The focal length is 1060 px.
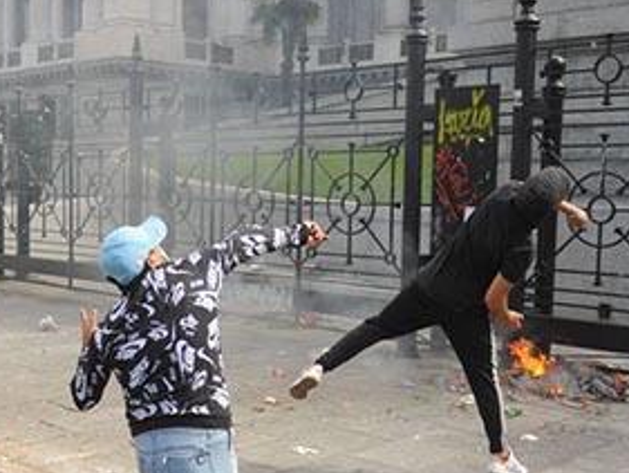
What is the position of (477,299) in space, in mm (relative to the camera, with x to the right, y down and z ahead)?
(893, 348, 5912)

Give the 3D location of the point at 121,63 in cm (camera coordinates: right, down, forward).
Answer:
(-861, -770, 4706)

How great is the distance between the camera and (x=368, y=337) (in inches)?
243

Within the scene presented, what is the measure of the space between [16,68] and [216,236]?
1783 inches

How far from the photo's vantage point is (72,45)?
2017 inches

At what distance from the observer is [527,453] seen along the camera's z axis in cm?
628

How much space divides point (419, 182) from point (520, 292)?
130 cm

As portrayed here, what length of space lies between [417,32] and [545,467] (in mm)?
4241

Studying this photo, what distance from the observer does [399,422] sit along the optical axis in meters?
6.99

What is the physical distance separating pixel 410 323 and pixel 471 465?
863 mm

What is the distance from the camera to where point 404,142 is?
377 inches

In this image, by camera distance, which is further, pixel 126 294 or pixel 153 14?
pixel 153 14

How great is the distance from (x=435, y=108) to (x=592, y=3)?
3705 mm

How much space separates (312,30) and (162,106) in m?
38.0

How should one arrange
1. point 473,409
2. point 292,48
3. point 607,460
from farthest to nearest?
point 292,48 > point 473,409 > point 607,460

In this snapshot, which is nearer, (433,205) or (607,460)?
(607,460)

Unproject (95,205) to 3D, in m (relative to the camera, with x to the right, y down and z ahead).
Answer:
(-2.93, -0.42, 13.93)

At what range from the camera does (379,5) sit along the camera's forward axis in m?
50.6

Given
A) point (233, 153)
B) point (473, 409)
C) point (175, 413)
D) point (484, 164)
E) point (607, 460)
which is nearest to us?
point (175, 413)

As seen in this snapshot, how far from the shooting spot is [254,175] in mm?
11366

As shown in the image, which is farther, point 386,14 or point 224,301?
point 386,14

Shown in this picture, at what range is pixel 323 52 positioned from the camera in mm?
48989

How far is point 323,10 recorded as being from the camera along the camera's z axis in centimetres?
5045
